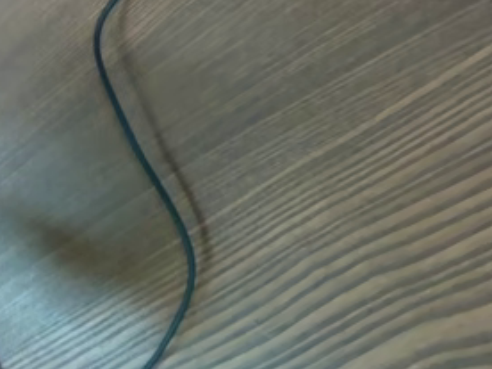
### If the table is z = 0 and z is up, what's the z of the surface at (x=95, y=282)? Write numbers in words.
Zero centimetres.

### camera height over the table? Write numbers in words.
Twenty-nine centimetres.

